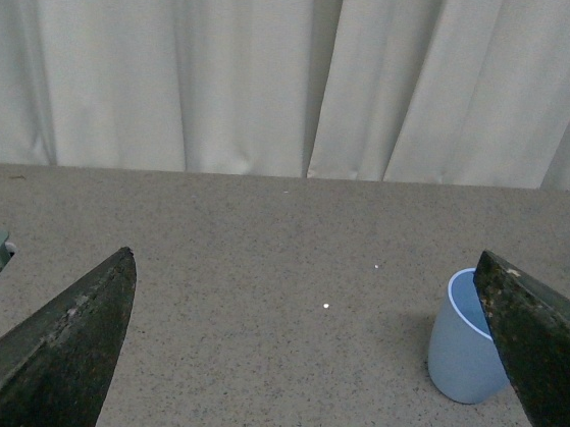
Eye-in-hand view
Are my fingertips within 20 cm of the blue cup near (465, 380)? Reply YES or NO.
NO.
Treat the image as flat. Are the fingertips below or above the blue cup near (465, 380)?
Above.
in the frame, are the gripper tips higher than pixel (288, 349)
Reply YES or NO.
YES.
